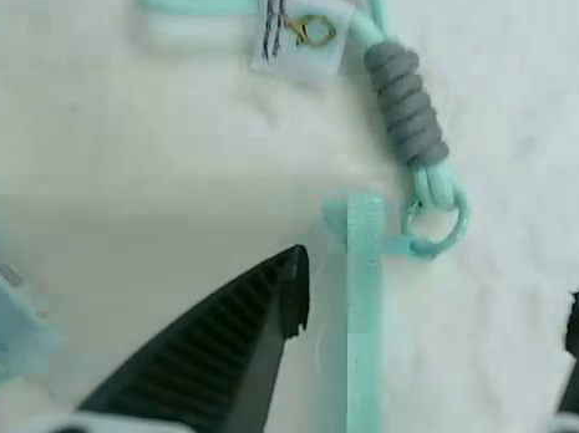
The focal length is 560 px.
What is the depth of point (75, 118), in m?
0.208
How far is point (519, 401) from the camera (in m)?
0.189
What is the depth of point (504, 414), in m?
0.188
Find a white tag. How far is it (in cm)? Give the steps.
Location: (304, 24)
Edge pixels: (259, 22), (344, 45)
Apparent size = sqrt((344 - 259)^2 + (45 - 22)^2) = 88 px
Real size ≈ 3.2 cm
Distance = focal length * real size / apparent size = 560 * 3.2 / 88 = 20.4 cm
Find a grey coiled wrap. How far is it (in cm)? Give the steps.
Location: (409, 115)
Edge pixels: (385, 42), (426, 165)
Apparent size = sqrt((426 - 385)^2 + (165 - 42)^2) = 130 px
Real size ≈ 4.4 cm
Distance = focal length * real size / apparent size = 560 * 4.4 / 130 = 19.0 cm
